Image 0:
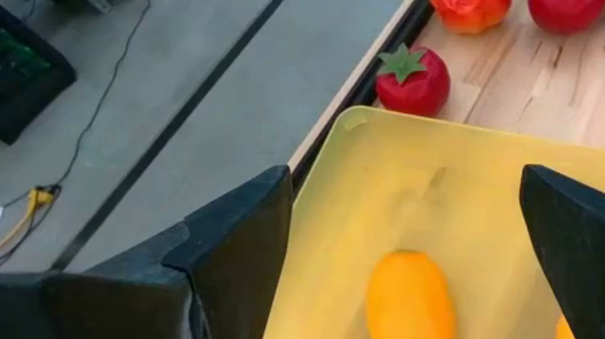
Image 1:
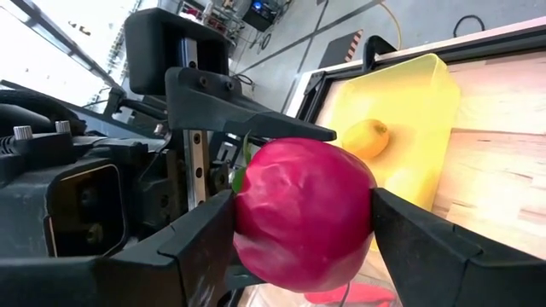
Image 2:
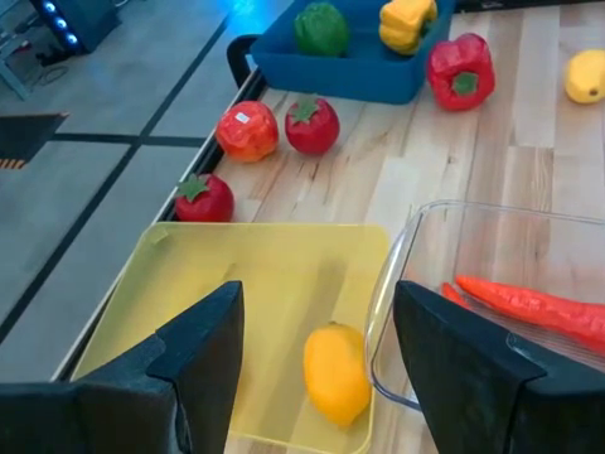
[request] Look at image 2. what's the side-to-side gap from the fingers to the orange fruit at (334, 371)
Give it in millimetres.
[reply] right: 29
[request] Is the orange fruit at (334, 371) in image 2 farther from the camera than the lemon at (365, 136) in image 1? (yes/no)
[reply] no
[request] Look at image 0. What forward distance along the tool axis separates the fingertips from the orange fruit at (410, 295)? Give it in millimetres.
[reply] 122
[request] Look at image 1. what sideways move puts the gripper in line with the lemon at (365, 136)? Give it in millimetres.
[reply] right: 125
